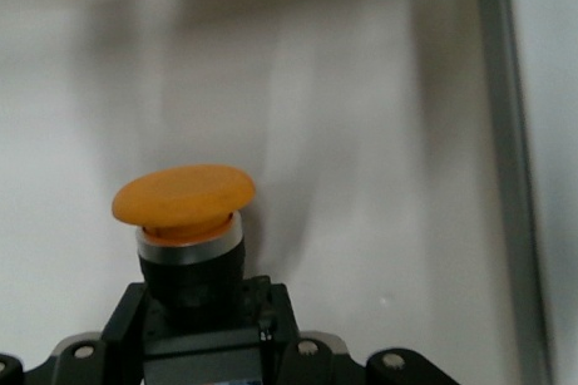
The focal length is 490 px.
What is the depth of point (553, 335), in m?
0.11
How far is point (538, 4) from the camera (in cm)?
9.1
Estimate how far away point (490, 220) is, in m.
0.18
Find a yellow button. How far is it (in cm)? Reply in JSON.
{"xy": [178, 203], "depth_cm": 12.2}
